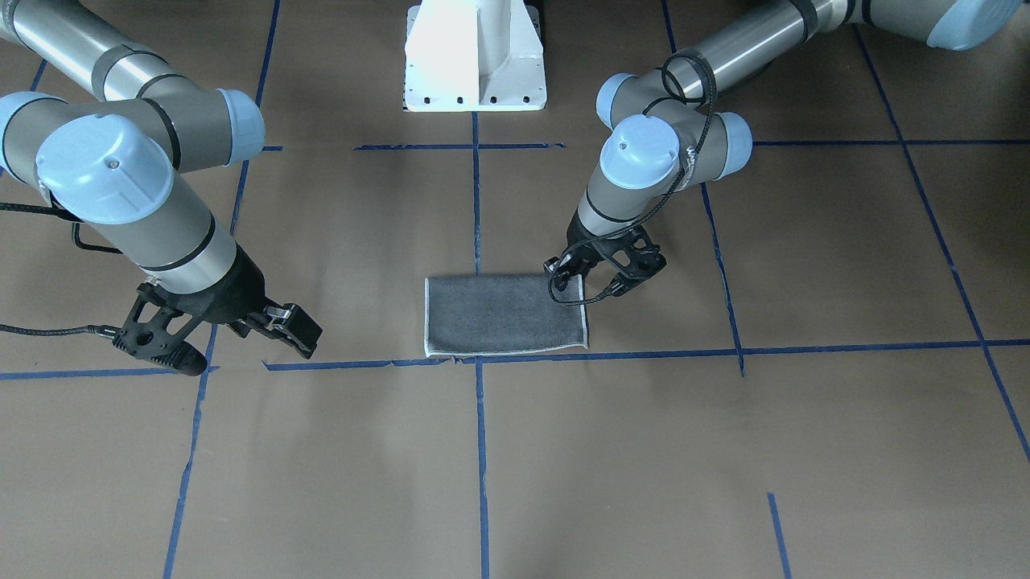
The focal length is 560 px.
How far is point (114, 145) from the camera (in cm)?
39.2
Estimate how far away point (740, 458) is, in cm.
78.7
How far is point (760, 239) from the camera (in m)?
0.943
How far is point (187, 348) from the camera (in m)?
0.494
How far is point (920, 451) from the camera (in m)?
0.808
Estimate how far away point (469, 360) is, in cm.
83.4
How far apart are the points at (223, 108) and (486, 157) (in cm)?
49.6
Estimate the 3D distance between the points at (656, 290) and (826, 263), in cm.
29.8
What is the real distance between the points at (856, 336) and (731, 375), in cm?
22.3
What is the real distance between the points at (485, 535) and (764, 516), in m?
0.379
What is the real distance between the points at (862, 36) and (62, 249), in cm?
153.1
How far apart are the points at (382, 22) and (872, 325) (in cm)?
105.4
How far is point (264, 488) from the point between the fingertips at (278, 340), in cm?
22.9
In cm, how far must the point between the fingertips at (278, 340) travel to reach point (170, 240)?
24.3
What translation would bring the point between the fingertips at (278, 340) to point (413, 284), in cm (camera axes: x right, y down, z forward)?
12.4, -7.2, 21.0
